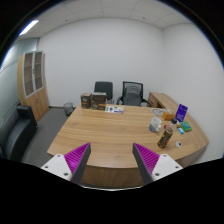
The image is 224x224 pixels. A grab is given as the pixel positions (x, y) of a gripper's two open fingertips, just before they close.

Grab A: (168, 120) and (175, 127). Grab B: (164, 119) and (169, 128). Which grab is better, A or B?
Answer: A

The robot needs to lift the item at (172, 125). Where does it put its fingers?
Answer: [[169, 121], [176, 127]]

